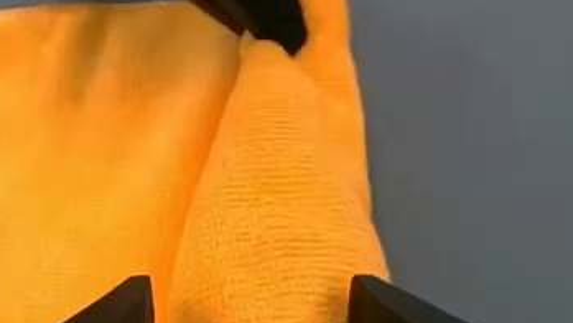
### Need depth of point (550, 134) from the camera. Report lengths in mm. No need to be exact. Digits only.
182

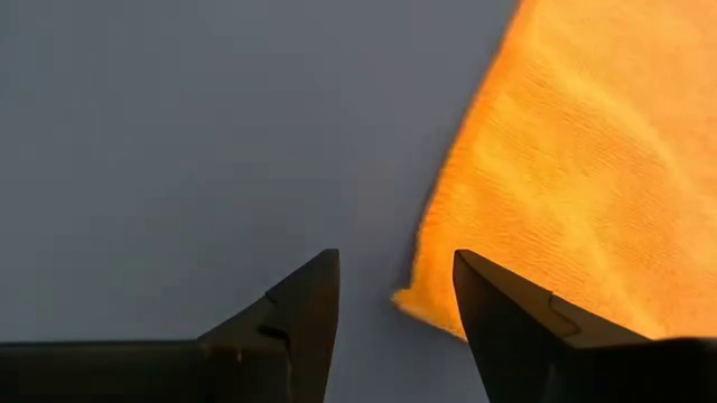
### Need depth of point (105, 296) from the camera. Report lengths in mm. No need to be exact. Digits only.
114

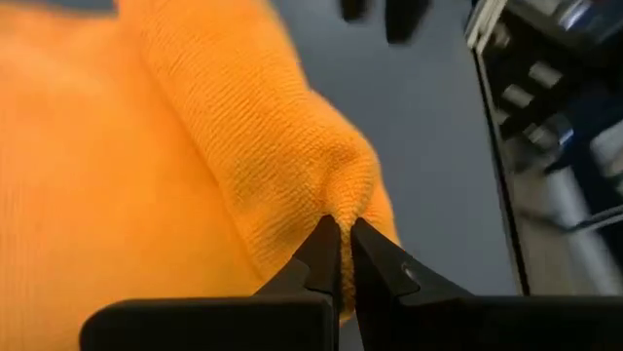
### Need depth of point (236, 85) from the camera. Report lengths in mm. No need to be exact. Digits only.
117

